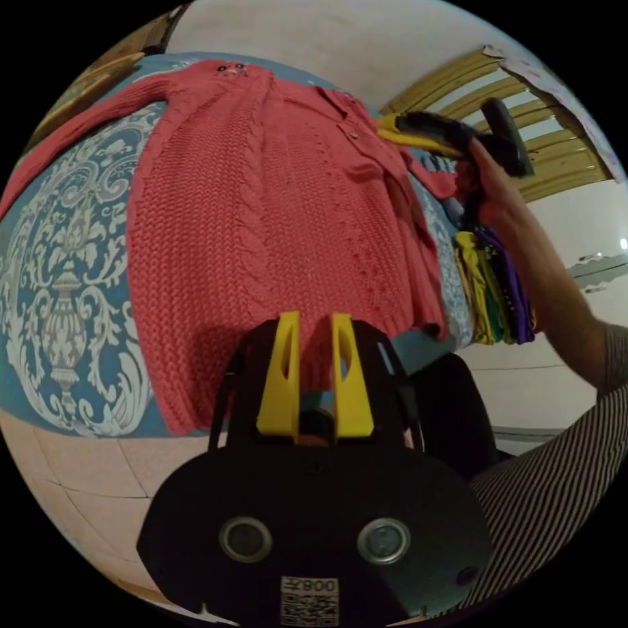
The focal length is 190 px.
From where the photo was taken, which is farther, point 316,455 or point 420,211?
point 420,211

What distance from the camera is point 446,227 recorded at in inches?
22.01

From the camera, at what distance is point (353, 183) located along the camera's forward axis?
29.6 centimetres

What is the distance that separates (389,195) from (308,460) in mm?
434

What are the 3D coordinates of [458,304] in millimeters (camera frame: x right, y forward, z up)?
(432, 479, 31)

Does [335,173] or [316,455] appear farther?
[335,173]

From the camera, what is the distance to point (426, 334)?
35.0cm

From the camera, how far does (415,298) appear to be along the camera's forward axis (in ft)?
0.94

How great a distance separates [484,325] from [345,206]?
58.5cm

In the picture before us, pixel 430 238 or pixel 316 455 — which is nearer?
pixel 316 455

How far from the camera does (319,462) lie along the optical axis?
0.05m

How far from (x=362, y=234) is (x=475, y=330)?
0.56m

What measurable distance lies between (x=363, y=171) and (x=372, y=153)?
0.371 ft

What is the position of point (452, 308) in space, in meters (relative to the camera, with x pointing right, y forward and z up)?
(0.386, 0.452, 0.018)

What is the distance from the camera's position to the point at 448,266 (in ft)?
1.61

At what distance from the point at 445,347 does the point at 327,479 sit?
1.570 feet

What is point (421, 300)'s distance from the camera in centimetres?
28.3

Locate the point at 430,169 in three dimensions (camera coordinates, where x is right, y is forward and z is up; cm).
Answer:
(49.3, 59.4, 62.3)

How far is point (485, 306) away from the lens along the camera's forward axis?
482 mm

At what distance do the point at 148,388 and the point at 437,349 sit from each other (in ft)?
1.63

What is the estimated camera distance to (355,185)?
11.67 inches
